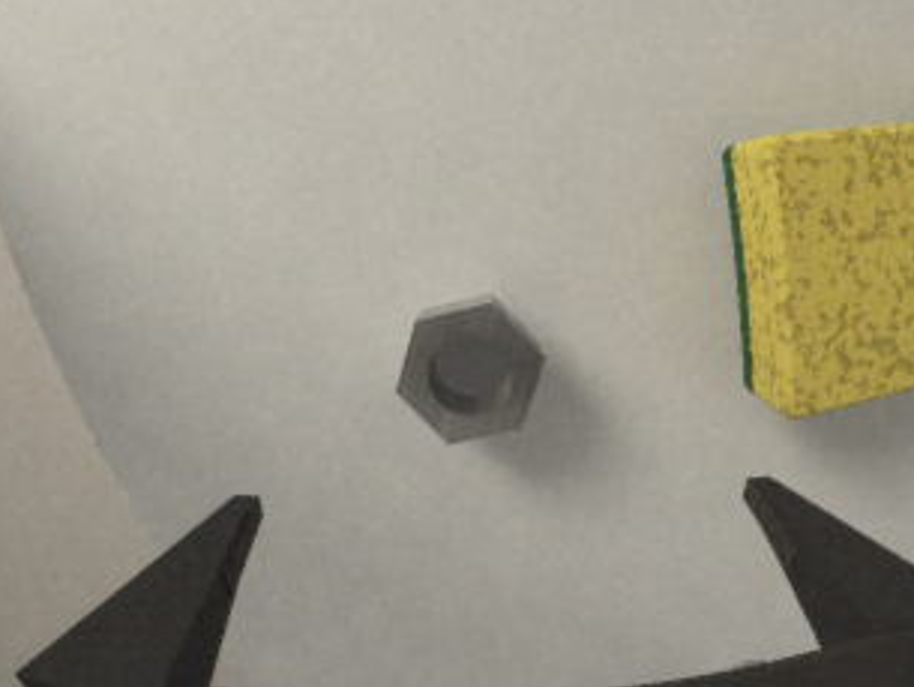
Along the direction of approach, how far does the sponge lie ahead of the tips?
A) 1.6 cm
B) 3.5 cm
B
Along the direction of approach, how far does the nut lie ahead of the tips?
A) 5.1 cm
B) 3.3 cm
A
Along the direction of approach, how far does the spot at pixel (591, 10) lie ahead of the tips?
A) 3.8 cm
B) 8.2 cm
B
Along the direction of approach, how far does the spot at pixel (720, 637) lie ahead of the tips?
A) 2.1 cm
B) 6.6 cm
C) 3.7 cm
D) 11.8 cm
C
